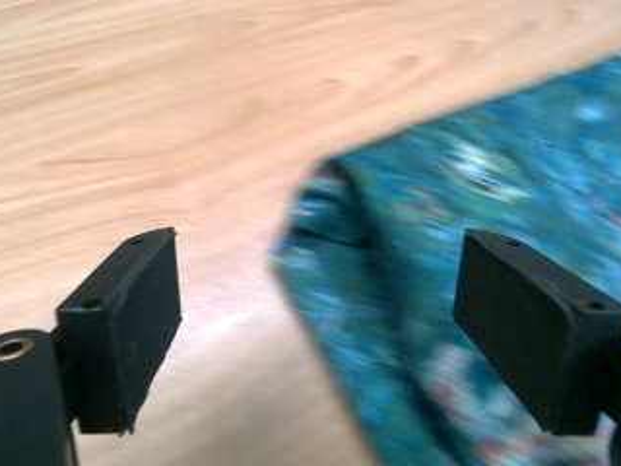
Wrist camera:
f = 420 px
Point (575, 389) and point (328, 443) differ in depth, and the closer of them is point (575, 389).
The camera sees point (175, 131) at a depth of 185 millimeters.
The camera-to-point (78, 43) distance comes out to 211 millimeters.
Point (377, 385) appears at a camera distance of 135 millimeters.
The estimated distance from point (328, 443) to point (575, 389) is 74 millimeters.
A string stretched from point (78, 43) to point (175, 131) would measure 86 millimeters.
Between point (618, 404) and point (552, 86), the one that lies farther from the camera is point (552, 86).
